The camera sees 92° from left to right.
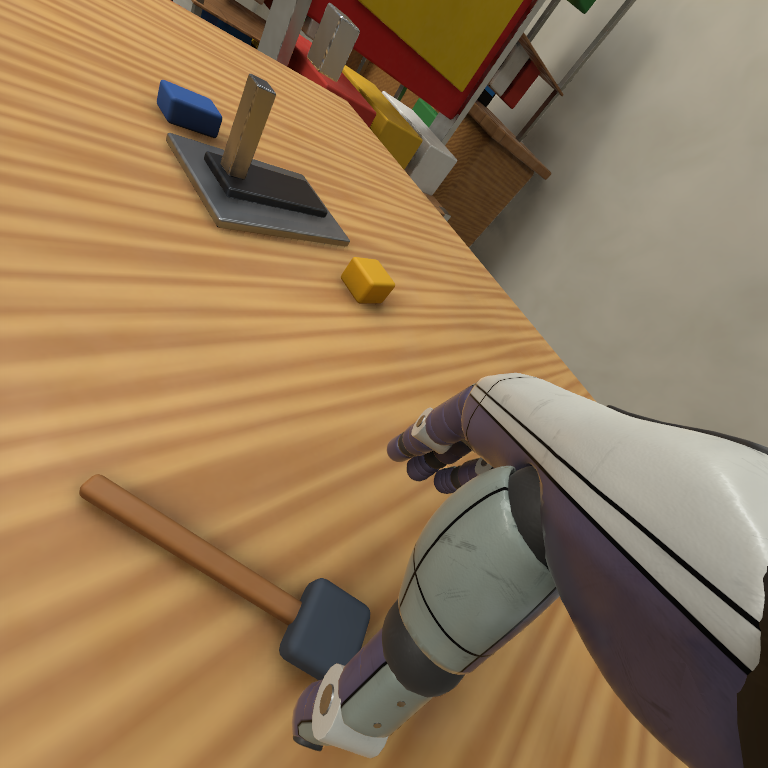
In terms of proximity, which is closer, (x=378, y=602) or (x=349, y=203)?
(x=378, y=602)

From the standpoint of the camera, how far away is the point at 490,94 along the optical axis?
2.16 meters

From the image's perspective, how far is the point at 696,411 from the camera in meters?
2.14

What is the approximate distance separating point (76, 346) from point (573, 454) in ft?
0.78

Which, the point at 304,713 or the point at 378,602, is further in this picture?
the point at 378,602

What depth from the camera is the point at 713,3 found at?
1820mm

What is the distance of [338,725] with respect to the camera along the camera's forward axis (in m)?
0.10

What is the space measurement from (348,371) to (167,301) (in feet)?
0.46

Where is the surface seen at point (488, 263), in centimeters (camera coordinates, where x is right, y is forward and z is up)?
(78.2, 275.9, 90.2)

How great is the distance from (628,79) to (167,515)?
2.99 m

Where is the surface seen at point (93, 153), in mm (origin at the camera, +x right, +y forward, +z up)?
(-225, 285, 178)

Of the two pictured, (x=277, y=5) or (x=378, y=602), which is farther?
(x=277, y=5)

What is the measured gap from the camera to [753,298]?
191.0 centimetres

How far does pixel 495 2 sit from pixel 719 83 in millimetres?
1465

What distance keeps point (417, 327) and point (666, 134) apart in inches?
100.09

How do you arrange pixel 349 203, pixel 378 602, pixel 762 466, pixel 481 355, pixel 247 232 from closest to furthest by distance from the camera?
1. pixel 762 466
2. pixel 378 602
3. pixel 247 232
4. pixel 481 355
5. pixel 349 203

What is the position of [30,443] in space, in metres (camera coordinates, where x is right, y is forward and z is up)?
(-0.154, 0.160, -0.026)

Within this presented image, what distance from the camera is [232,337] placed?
0.851 feet

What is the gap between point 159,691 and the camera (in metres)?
0.14

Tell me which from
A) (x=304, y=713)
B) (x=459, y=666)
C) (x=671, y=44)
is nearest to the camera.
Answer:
(x=459, y=666)

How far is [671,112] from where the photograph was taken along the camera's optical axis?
198.4 centimetres

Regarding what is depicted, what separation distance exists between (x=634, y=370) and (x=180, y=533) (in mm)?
2698

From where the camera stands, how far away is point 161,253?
266mm
